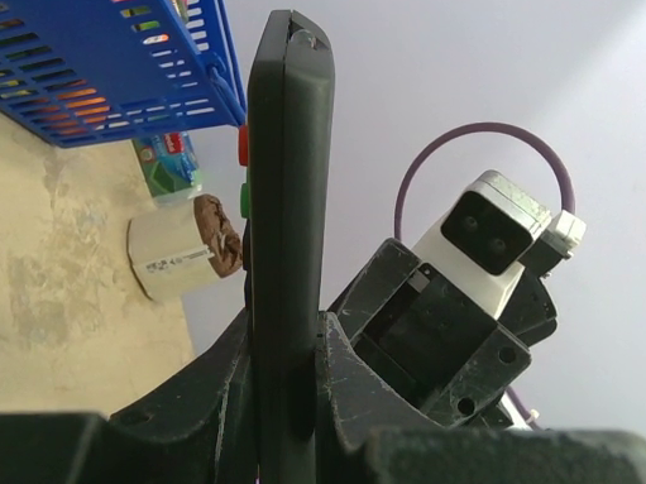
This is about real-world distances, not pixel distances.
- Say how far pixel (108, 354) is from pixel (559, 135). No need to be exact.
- 73 cm.
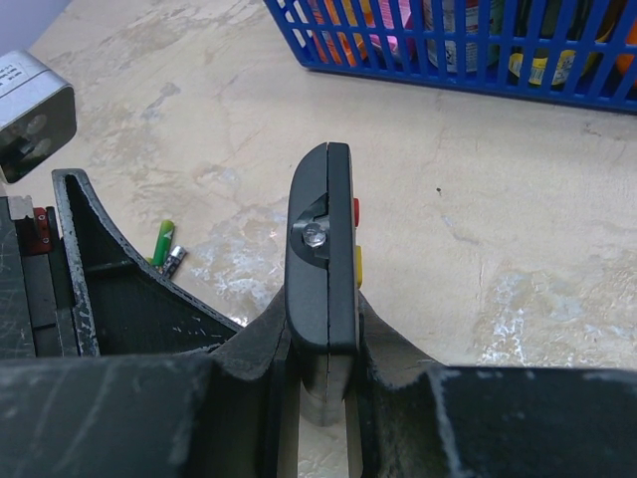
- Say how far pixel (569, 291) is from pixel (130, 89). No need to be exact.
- 50 cm.
